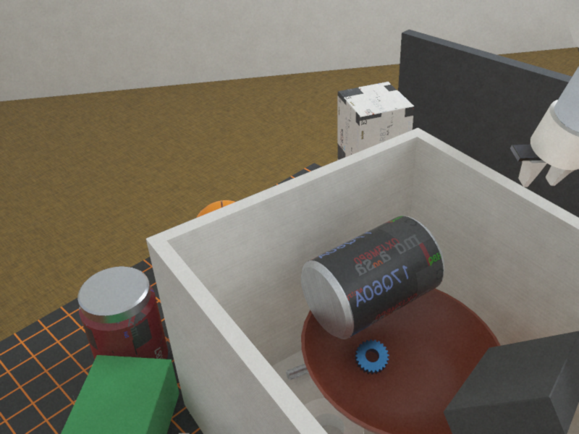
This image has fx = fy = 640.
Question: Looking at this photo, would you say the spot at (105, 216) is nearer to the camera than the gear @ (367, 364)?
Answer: no

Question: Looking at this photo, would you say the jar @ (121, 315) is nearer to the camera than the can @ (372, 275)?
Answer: no

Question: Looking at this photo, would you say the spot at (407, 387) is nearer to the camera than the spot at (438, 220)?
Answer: yes

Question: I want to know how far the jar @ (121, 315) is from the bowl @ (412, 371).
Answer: 282mm

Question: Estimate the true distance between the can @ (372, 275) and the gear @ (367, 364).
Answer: 95mm

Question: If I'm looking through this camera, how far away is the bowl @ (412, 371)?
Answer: 589mm

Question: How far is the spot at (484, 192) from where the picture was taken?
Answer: 588mm

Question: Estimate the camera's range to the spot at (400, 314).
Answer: 627mm

